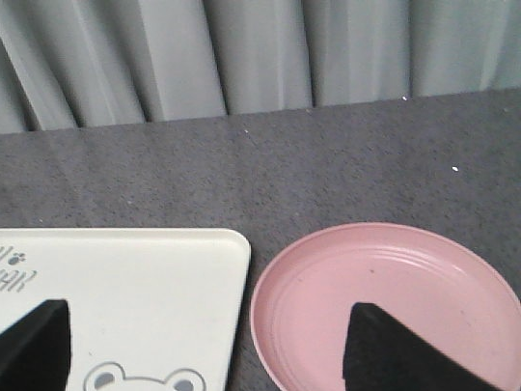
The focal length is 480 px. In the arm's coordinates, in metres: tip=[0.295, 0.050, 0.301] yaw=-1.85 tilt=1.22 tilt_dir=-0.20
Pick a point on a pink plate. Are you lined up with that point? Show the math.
Pink plate: at (442, 292)
Spot straight below the gripper: below the picture
Gap right in the picture ~ 0.147 m
Gap up in the picture ~ 0.188 m
Picture right, in the arm's axes = (cos(yaw), sin(yaw)) = (cos(-1.85), sin(-1.85)) = (-0.276, -0.961)
Picture up, in the arm's axes = (-sin(yaw), cos(yaw)) = (0.961, -0.276)
Move = gap right * picture right + gap up * picture up = 0.147 * (-0.276, -0.961) + 0.188 * (0.961, -0.276) = (0.140, -0.193) m
Target = tip + move = (0.295, 0.050) + (0.140, -0.193) = (0.435, -0.143) m
Distance to move = sqrt(0.140**2 + (-0.193)**2) = 0.238 m
Lined up (within 0.02 m)? 0.238 >= 0.02, so no
